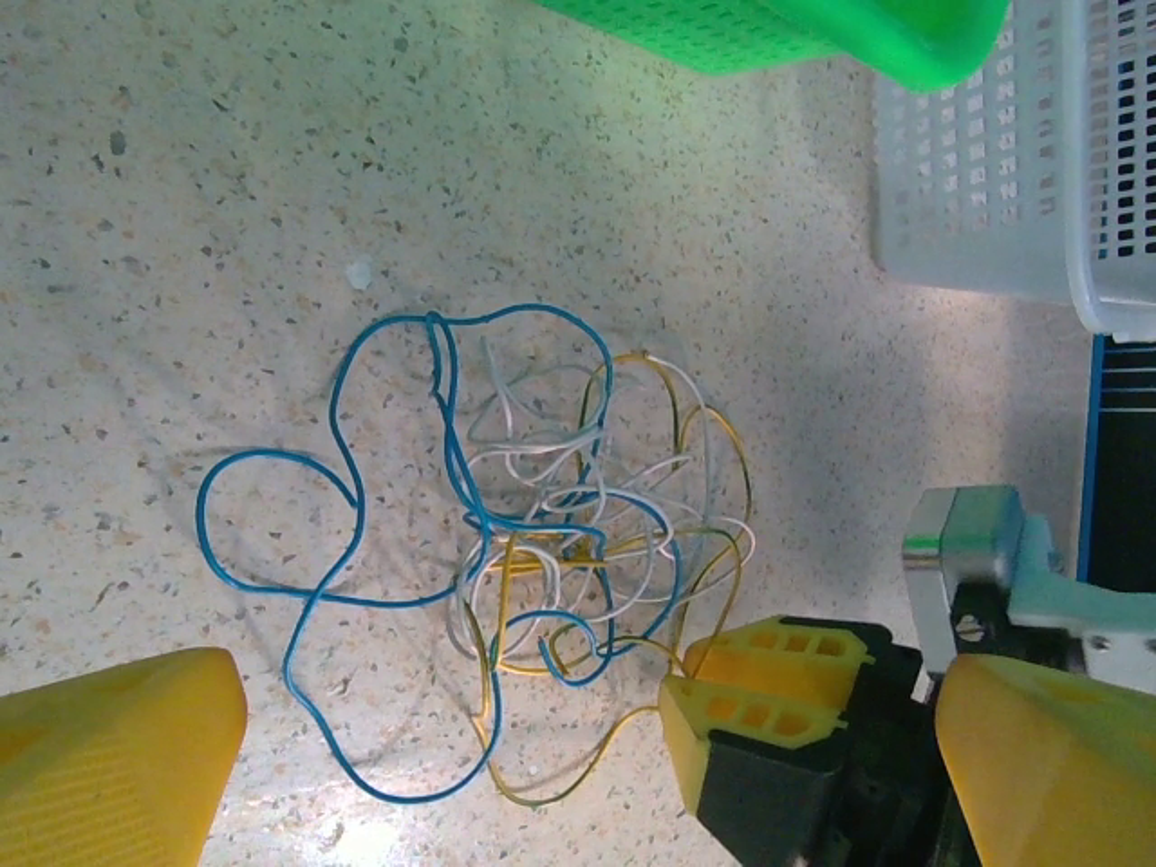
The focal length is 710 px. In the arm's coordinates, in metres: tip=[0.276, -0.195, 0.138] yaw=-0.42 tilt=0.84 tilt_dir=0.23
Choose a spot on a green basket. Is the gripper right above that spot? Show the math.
Green basket: pixel (929, 44)
Where the gripper would land: (283, 558)
Gap right in the image ≈ 0.155 m
Gap up in the image ≈ 0.151 m
Image right, in the arm's axes = (cos(yaw), sin(yaw)) = (cos(-0.42), sin(-0.42)) = (0.913, -0.408)
Image up, in the arm's axes = (-sin(yaw), cos(yaw)) = (0.408, 0.913)
Move = gap right × image right + gap up × image up = 0.155 × (0.913, -0.408) + 0.151 × (0.408, 0.913) = (0.203, 0.075) m
New position = tip + move = (0.276, -0.195) + (0.203, 0.075) = (0.479, -0.120) m
Length of the move = √(0.203² + 0.075²) = 0.216 m
Lined up (within 0.02 m)? 0.216 ≥ 0.02, so no
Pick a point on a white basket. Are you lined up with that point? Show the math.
White basket: pixel (1017, 172)
Where the gripper would land: (283, 558)
Gap right in the image ≈ 0.271 m
Gap up in the image ≈ 0.144 m
Image right, in the arm's axes = (cos(yaw), sin(yaw)) = (cos(-0.42), sin(-0.42)) = (0.913, -0.408)
Image up, in the arm's axes = (-sin(yaw), cos(yaw)) = (0.408, 0.913)
Move = gap right × image right + gap up × image up = 0.271 × (0.913, -0.408) + 0.144 × (0.408, 0.913) = (0.306, 0.021) m
New position = tip + move = (0.276, -0.195) + (0.306, 0.021) = (0.582, -0.174) m
Length of the move = √(0.306² + 0.021²) = 0.307 m
Lined up (within 0.02 m)? 0.307 ≥ 0.02, so no
